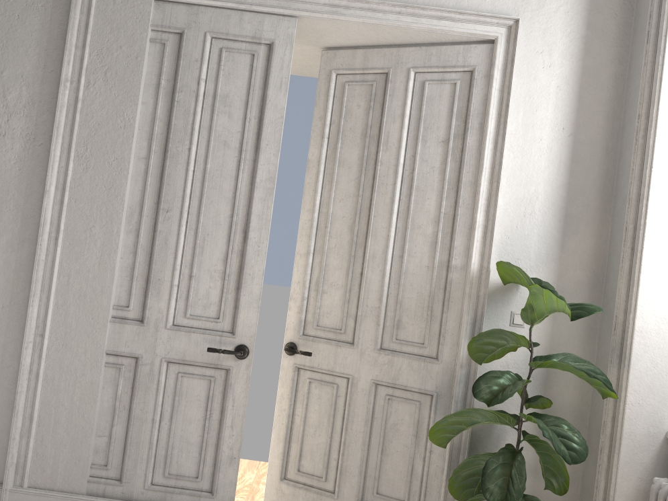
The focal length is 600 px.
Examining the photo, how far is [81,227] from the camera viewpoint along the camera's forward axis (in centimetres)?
319

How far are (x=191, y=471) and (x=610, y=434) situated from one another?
2129 mm

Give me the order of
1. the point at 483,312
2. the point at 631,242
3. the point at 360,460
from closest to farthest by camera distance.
1. the point at 631,242
2. the point at 483,312
3. the point at 360,460

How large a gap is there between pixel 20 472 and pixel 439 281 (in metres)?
2.45

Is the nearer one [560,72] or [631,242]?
[631,242]

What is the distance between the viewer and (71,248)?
10.5ft

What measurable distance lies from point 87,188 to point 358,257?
153 centimetres

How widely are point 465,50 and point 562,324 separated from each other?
1570mm

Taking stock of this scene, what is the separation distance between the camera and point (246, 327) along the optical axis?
125 inches

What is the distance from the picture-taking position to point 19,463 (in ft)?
10.3

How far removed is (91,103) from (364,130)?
4.98ft

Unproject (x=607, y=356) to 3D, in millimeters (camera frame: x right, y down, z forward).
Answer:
(1377, 532, 3000)

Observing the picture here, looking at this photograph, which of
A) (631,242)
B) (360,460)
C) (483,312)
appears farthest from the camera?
(360,460)

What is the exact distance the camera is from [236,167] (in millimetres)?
3237

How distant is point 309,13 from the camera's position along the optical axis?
3209 millimetres

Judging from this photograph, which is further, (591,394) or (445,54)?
(445,54)

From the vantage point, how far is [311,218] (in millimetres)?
3568

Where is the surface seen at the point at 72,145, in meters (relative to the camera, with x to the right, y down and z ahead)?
(-1.40, -0.56, 3.19)

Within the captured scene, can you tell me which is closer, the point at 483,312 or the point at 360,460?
the point at 483,312

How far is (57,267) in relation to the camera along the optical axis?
318 cm

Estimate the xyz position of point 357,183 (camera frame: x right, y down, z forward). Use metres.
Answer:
(0.14, -0.39, 3.49)

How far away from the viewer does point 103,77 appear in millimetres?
3222

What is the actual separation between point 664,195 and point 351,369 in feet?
5.98
